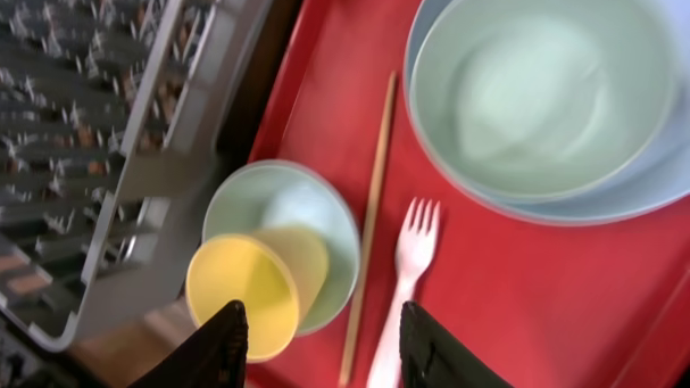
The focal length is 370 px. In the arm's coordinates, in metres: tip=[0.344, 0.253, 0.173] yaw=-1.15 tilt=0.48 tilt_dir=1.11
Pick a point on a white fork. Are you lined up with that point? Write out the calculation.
White fork: at (418, 233)
Going straight down, the gripper lands at: (402, 216)
Gap right in the image ≈ 0.012 m
Gap up in the image ≈ -0.011 m
Image right, in the arm's axes = (cos(yaw), sin(yaw)) = (cos(-1.15), sin(-1.15)) = (0.408, -0.913)
Image up, in the arm's axes = (-sin(yaw), cos(yaw)) = (0.913, 0.408)
Move = gap right · image right + gap up · image up = 0.012 · (0.408, -0.913) + (-0.011) · (0.913, 0.408) = (-0.005, -0.015) m
Target = tip + move = (0.344, 0.253) + (-0.005, -0.015) = (0.339, 0.238) m
Distance to move = √((-0.005)² + (-0.015)²) = 0.016 m
Lined up (within 0.02 m)? 0.016 < 0.02, so yes
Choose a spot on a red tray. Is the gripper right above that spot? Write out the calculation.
Red tray: at (562, 300)
Going straight down, the gripper lands at: (402, 216)
Gap right in the image ≈ 0.102 m
Gap up in the image ≈ -0.049 m
Image right, in the arm's axes = (cos(yaw), sin(yaw)) = (cos(-1.15), sin(-1.15)) = (0.408, -0.913)
Image up, in the arm's axes = (-sin(yaw), cos(yaw)) = (0.913, 0.408)
Move = gap right · image right + gap up · image up = 0.102 · (0.408, -0.913) + (-0.049) · (0.913, 0.408) = (-0.003, -0.113) m
Target = tip + move = (0.344, 0.253) + (-0.003, -0.113) = (0.341, 0.140) m
Distance to move = √((-0.003)² + (-0.113)²) = 0.113 m
Lined up (within 0.02 m)? 0.113 ≥ 0.02, so no
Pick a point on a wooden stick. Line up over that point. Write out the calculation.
Wooden stick: at (383, 143)
Going straight down, the gripper lands at: (402, 216)
Gap right in the image ≈ -0.014 m
Gap up in the image ≈ 0.052 m
Image right, in the arm's axes = (cos(yaw), sin(yaw)) = (cos(-1.15), sin(-1.15)) = (0.408, -0.913)
Image up, in the arm's axes = (-sin(yaw), cos(yaw)) = (0.913, 0.408)
Move = gap right · image right + gap up · image up = -0.014 · (0.408, -0.913) + 0.052 · (0.913, 0.408) = (0.042, 0.034) m
Target = tip + move = (0.344, 0.253) + (0.042, 0.034) = (0.386, 0.287) m
Distance to move = √(0.042² + 0.034²) = 0.054 m
Lined up before the move (within 0.02 m)? 0.054 ≥ 0.02, so no
